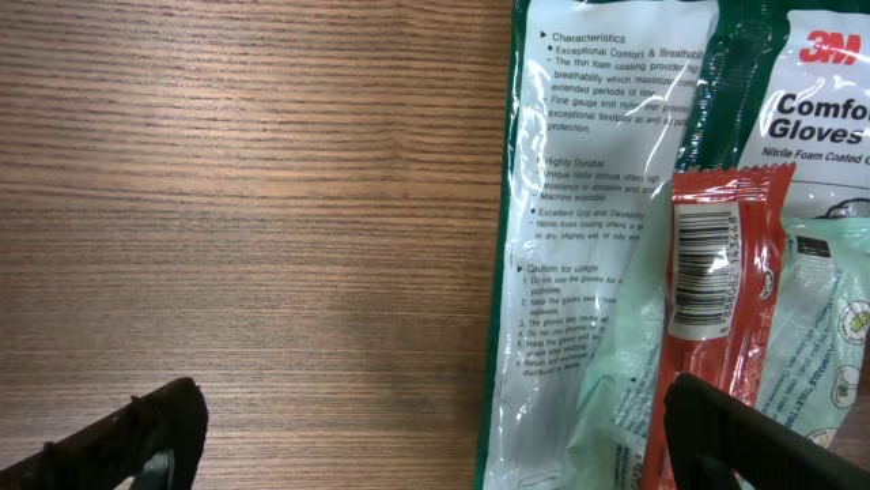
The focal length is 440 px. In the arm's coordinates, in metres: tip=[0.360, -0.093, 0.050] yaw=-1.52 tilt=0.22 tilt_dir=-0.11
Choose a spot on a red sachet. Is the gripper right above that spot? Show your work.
Red sachet: pixel (726, 204)
Going straight down, the gripper lands at: (427, 304)
Gap right in the image ~ 0.065 m
Gap up in the image ~ 0.042 m
Image right, in the arm's axes = (cos(yaw), sin(yaw)) = (cos(-1.52), sin(-1.52)) = (0.051, -0.999)
Image up, in the arm's axes = (-sin(yaw), cos(yaw)) = (0.999, 0.051)
Move = gap right * image right + gap up * image up = 0.065 * (0.051, -0.999) + 0.042 * (0.999, 0.051) = (0.045, -0.063) m
Goal = tip + move = (0.360, -0.093) + (0.045, -0.063) = (0.405, -0.156) m
Length of the move = sqrt(0.045**2 + (-0.063)**2) = 0.077 m
Lined up (within 0.02 m)? 0.077 >= 0.02, so no
